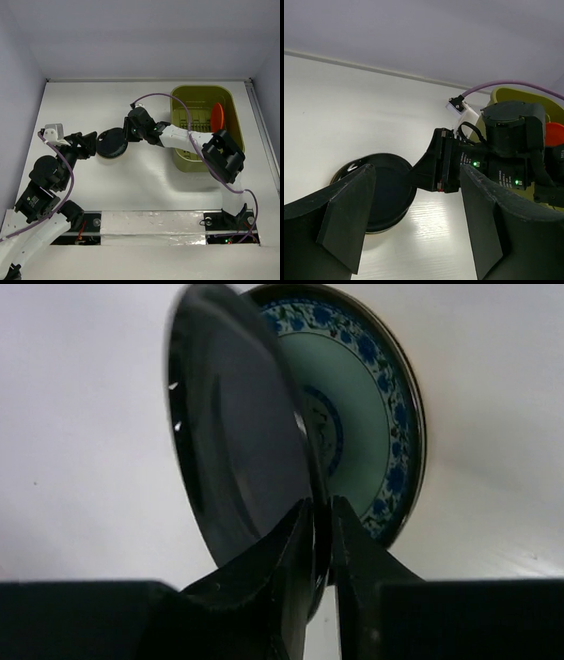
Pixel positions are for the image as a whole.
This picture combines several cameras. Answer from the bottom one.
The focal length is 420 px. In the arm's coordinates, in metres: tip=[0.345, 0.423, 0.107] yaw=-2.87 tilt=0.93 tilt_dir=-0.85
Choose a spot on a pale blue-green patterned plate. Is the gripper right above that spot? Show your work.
Pale blue-green patterned plate: pixel (362, 422)
Where the gripper would land: (384, 487)
Offset right in the picture ≈ -0.010 m
Offset up in the picture ≈ 0.030 m
Picture right, in the arm's axes = (cos(yaw), sin(yaw)) = (cos(-2.87), sin(-2.87)) = (-0.963, -0.268)
Picture up, in the arm's axes = (-sin(yaw), cos(yaw)) = (0.268, -0.963)
Move = offset right · picture right + offset up · picture up = -0.010 · (-0.963, -0.268) + 0.030 · (0.268, -0.963) = (0.018, -0.026) m
New position = tip + move = (0.345, 0.423) + (0.018, -0.026) = (0.363, 0.397) m
Distance to move = √(0.018² + (-0.026)²) = 0.032 m
Lined up (within 0.02 m)? 0.032 ≥ 0.02, so no
